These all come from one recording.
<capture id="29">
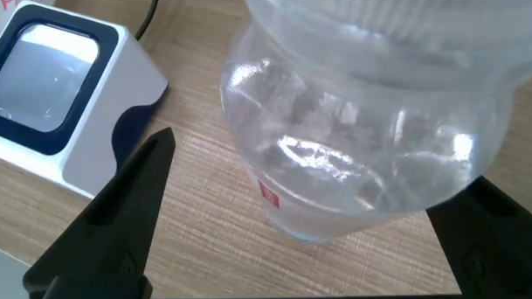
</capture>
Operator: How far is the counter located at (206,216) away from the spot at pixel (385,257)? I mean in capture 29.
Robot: roughly 12.7 cm
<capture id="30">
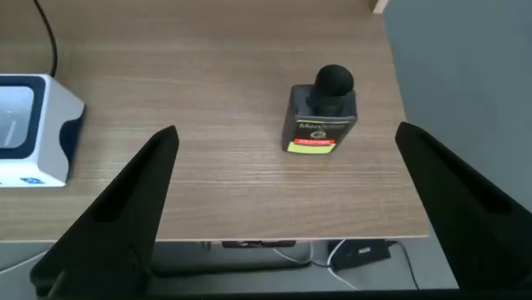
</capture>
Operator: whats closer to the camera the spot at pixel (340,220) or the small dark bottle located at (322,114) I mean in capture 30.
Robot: the small dark bottle located at (322,114)
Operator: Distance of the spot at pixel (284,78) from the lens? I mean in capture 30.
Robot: roughly 39.6 cm
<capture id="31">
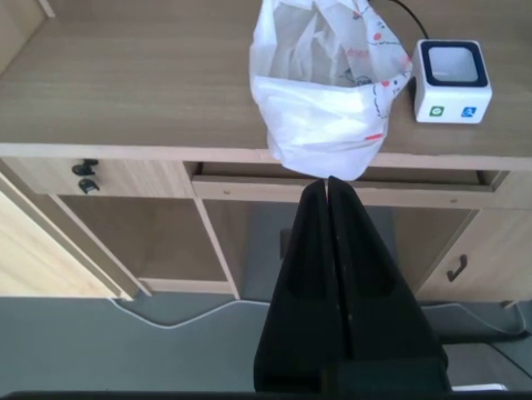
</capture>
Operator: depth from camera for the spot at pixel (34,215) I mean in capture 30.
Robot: roughly 30.6 cm
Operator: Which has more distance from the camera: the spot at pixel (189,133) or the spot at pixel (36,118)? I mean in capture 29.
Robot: the spot at pixel (189,133)
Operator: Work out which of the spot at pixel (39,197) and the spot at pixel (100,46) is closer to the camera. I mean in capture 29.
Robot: the spot at pixel (100,46)
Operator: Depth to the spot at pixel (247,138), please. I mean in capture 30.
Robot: roughly 35.9 cm
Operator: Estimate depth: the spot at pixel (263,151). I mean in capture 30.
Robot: roughly 35.3 cm
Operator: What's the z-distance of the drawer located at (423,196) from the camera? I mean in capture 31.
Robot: roughly 60.7 cm
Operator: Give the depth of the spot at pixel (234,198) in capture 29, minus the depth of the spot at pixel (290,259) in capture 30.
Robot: -75.6 cm
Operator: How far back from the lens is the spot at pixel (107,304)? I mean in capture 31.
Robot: roughly 117.2 cm
